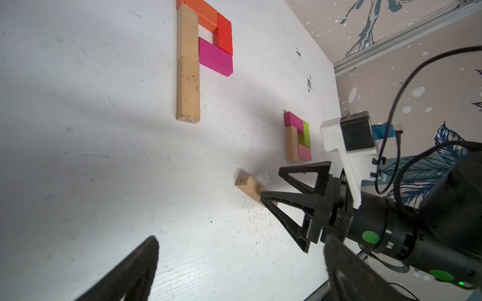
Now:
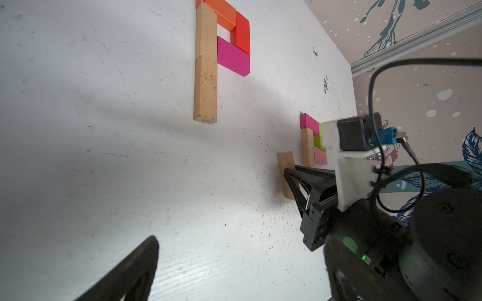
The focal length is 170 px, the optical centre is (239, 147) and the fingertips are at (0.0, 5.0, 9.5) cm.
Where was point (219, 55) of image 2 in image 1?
[201, 55]
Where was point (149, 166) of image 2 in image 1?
[131, 166]
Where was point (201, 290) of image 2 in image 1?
[188, 286]
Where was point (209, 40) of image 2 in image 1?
[191, 41]
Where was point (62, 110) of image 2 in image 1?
[37, 112]
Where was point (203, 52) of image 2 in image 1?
[184, 52]
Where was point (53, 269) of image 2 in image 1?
[33, 272]
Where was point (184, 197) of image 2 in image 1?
[168, 196]
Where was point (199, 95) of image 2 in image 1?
[181, 95]
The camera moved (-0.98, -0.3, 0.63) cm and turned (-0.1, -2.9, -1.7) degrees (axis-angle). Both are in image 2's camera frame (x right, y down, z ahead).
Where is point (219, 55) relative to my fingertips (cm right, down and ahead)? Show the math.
Same point in image 1: (201, 55)
Lens distortion: small
Corrected for the turn = (201, 55) rotated by (0.1, 2.9, 1.7) degrees = (213, 55)
Disparity in x = 213 - 219 = -6 px, too small to triangulate
Depth ≈ 22.9 cm
Right of the camera ≈ -2.7 cm
Down from the camera ≈ -11.7 cm
From the fingertips = (right, down, depth) - fingertips = (-2.7, -11.7, 22.9) - (0.0, 5.0, 9.5) = (-2.7, -16.7, 13.4) cm
Between the fingers? no
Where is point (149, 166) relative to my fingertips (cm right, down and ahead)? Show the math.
Same point in image 1: (131, 166)
Lens distortion: small
Corrected for the turn = (131, 166) rotated by (0.1, 2.9, 1.7) degrees = (142, 162)
Disparity in x = 142 - 149 = -7 px, too small to triangulate
Depth ≈ 16.4 cm
Right of the camera = (x - centre x) · depth / focal length = (149 - 239) · 16.4 / 170 = -8.7 cm
Down from the camera = (y - centre y) · depth / focal length = (166 - 147) · 16.4 / 170 = 1.8 cm
From the fingertips = (right, down, depth) - fingertips = (-8.7, 1.8, 16.4) - (0.0, 5.0, 9.5) = (-8.7, -3.2, 6.9) cm
Between the fingers? no
